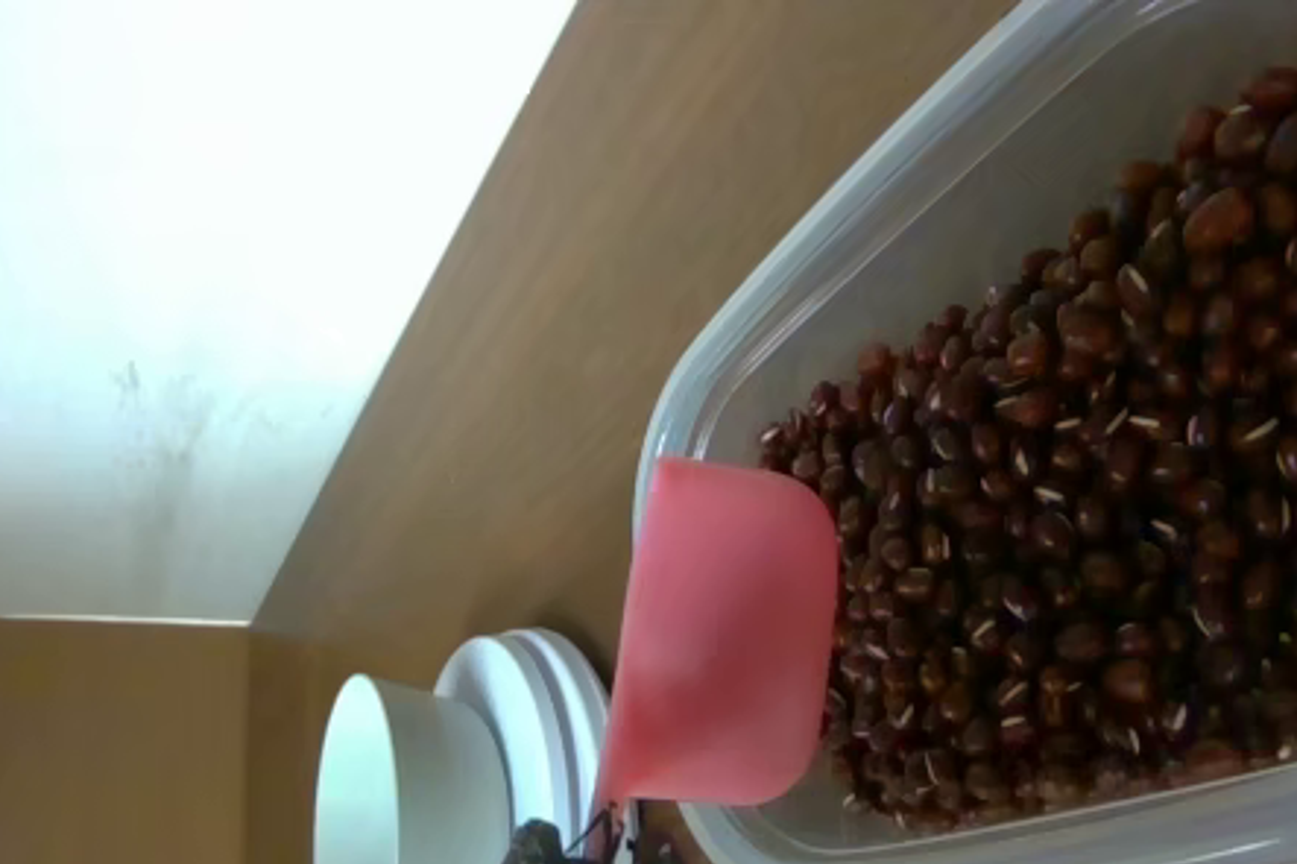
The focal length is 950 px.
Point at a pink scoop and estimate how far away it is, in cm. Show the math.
Pixel: (730, 610)
Endpoints: (702, 802), (752, 472)
Apparent size = sqrt((752 - 702)^2 + (802 - 472)^2) = 334 px
Real size: about 4.0 cm
Distance = focal length * real size / apparent size = 950 * 4.0 / 334 = 11.4 cm
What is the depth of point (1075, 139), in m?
0.146
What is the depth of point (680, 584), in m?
0.110
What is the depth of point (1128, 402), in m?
0.147
